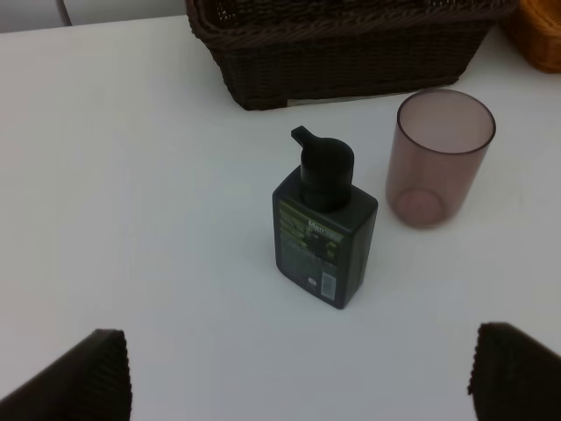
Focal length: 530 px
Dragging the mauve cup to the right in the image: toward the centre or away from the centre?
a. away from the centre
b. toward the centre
a.
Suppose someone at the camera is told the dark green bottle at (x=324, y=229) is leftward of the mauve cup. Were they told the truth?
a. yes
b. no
a.
